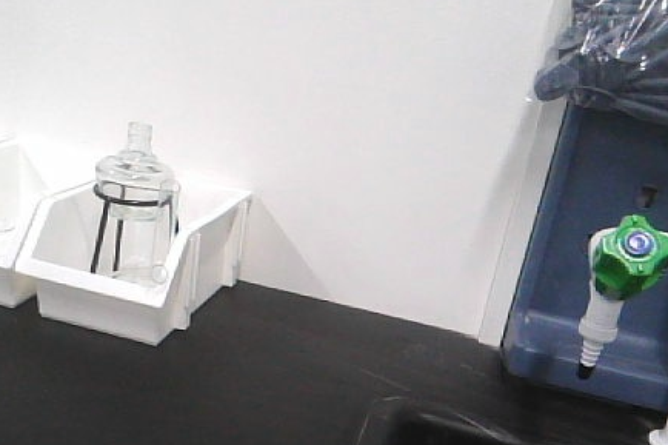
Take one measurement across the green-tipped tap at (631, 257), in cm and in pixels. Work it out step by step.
True size: about 5.2 cm
Edges: (598, 291), (658, 231)
Apparent size = sqrt((658 - 598)^2 + (291 - 231)^2) = 85 px
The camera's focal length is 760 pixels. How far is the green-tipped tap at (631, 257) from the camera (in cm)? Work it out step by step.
Distance from the camera = focal length * true size / apparent size = 760 * 5.2 / 85 = 46.5 cm
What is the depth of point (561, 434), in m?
0.687
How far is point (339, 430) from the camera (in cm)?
65.5
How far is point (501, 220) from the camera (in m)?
0.815
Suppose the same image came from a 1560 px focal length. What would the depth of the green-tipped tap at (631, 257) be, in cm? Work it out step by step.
Distance from the camera = focal length * true size / apparent size = 1560 * 5.2 / 85 = 95.4 cm
